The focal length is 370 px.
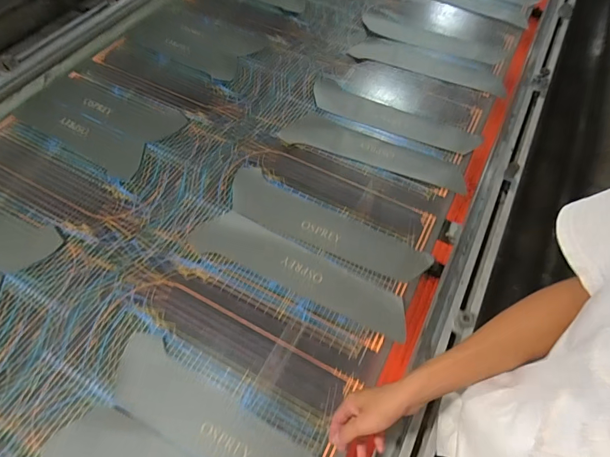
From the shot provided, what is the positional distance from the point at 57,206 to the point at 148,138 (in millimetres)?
250

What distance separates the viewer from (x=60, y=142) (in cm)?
91.5

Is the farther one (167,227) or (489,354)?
(167,227)

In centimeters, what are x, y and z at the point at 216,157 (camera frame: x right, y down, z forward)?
(-20.6, -16.8, 88.9)

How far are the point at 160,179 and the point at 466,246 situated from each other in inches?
27.19

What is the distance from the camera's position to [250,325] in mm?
682

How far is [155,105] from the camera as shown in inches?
38.41

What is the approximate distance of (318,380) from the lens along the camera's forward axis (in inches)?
24.92

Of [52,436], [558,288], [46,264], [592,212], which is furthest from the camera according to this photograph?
[46,264]

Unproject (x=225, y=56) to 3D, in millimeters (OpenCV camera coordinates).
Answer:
(-221, -488, 1064)

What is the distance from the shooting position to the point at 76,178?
0.863 metres

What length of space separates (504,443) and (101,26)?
135.4 centimetres

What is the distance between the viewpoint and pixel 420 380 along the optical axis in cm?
45.7

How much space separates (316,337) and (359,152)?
46.0cm

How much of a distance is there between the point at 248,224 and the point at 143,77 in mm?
570

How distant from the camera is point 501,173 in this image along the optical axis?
0.857 meters

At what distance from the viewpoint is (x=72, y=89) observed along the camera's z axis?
3.312 ft

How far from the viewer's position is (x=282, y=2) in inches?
48.43

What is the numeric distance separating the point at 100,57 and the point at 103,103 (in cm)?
19.5

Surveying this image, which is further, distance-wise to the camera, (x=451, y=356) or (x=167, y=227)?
(x=167, y=227)

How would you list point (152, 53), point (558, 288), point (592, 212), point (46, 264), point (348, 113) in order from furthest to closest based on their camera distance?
point (152, 53) → point (348, 113) → point (46, 264) → point (558, 288) → point (592, 212)

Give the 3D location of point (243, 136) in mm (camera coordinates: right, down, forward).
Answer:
(-148, -224, 915)

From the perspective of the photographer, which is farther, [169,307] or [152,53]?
[152,53]
